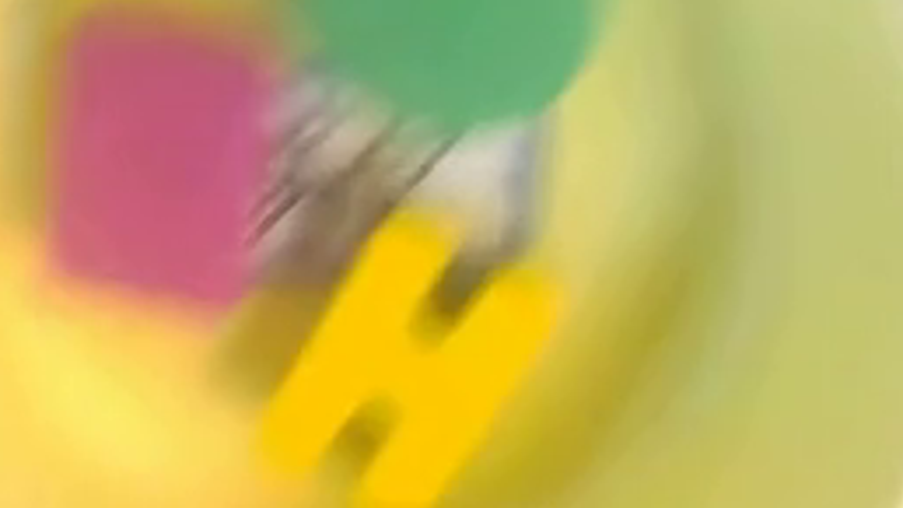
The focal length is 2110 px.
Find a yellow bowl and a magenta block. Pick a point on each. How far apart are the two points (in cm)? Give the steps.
Yellow bowl: pixel (22, 450), depth ≈ 24.3 cm
Magenta block: pixel (162, 96), depth ≈ 23.3 cm
Difference across the image ≈ 4.3 cm
Depth difference = 24.3 - 23.3 = 1.0 cm
Total distance = sqrt(difference across the image^2 + depth difference^2) = sqrt(4.3^2 + 1.0^2) = 4.4 cm
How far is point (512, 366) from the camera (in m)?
0.237
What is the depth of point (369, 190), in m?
0.243
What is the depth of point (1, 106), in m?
0.242
